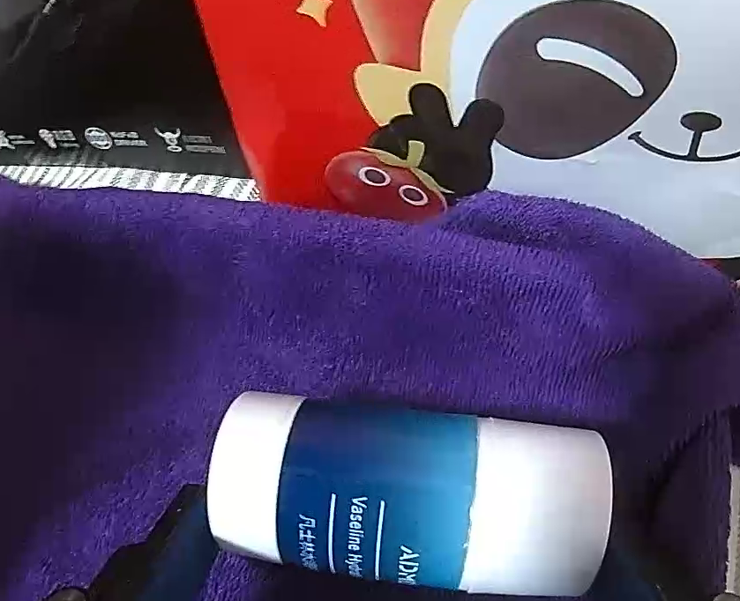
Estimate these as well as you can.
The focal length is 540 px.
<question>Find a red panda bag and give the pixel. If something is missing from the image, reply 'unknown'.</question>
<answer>column 609, row 16</answer>
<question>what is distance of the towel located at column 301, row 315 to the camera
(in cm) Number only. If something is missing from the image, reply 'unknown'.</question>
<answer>13.2</answer>
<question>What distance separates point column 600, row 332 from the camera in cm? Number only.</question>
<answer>10.7</answer>
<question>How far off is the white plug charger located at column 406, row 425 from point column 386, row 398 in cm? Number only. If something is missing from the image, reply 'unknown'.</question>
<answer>unknown</answer>
